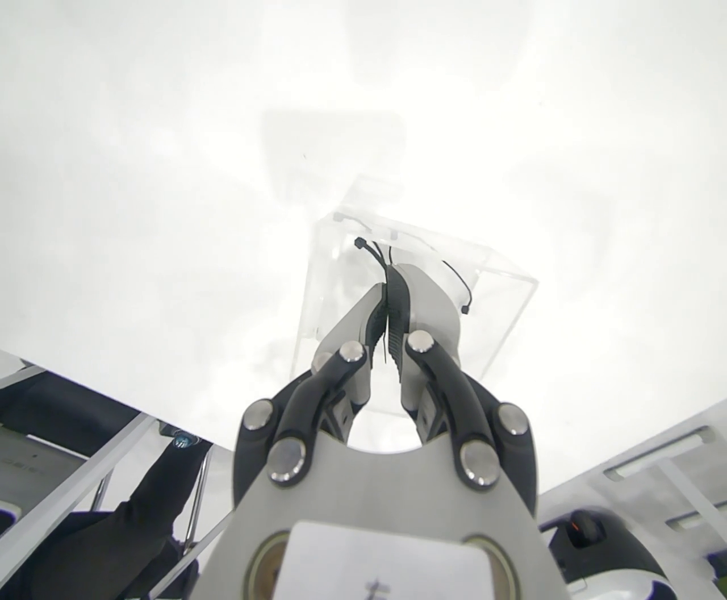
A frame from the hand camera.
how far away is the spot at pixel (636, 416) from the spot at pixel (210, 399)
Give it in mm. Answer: Roughly 328 mm
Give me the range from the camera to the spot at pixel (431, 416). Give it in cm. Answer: Roughly 7.9 cm
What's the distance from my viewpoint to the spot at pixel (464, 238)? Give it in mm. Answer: Roughly 139 mm
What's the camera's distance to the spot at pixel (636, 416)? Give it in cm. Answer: Roughly 19.6 cm
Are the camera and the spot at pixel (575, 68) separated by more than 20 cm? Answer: No
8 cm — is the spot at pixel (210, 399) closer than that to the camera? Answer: No
